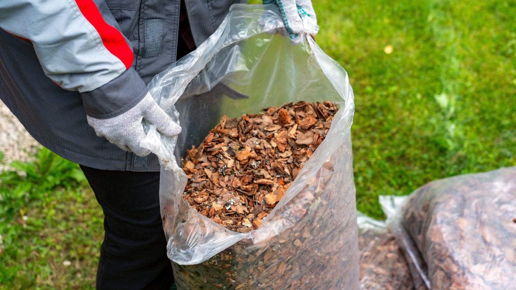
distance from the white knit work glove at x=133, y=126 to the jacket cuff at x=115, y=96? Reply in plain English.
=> Just about 6.5 centimetres.
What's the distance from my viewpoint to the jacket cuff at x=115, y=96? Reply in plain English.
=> It's 106.7 centimetres away.
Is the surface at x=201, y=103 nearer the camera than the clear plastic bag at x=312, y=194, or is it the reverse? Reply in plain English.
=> That would be the clear plastic bag at x=312, y=194.
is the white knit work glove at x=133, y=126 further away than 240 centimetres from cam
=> No.
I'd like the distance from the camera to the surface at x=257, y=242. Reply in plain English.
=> 113.0 centimetres, roughly.
